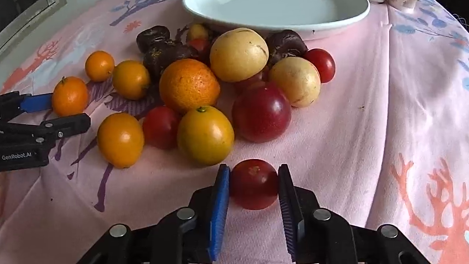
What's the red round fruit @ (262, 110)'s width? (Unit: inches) About 1.6 inches across.
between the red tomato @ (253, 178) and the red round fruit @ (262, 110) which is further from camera The more distant is the red round fruit.
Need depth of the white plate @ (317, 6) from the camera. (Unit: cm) Roughly 29.8 centimetres from the viewpoint.
